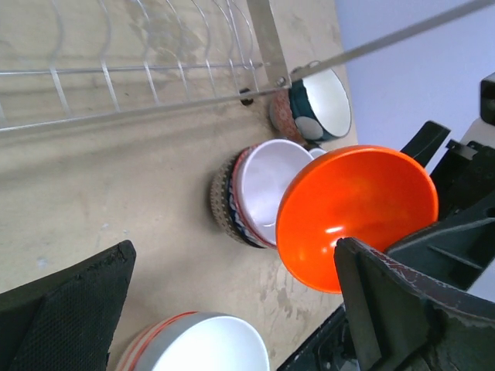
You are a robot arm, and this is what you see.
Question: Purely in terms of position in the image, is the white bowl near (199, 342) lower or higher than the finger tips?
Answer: lower

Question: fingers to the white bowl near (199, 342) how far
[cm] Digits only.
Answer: 13.5

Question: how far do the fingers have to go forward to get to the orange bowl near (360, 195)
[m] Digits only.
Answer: 0.073

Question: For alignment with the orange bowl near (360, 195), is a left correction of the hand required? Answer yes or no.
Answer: no

